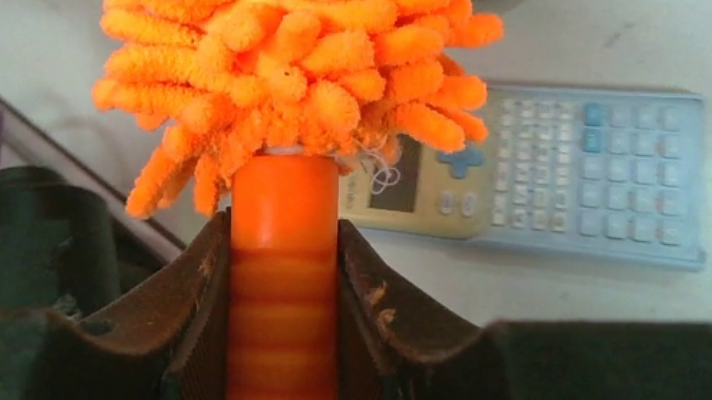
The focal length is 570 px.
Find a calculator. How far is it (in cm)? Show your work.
Location: (579, 171)
Opposite edges: (521, 250), (531, 87)
Size in the image = sqrt((531 - 521)^2 + (250 - 87)^2) = 163 px
Real size: about 8.0 cm
Distance from the camera = focal length * real size / size in the image = 570 * 8.0 / 163 = 28.0 cm
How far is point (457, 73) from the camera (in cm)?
13.2
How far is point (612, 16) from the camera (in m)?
0.292
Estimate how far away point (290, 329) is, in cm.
11.3
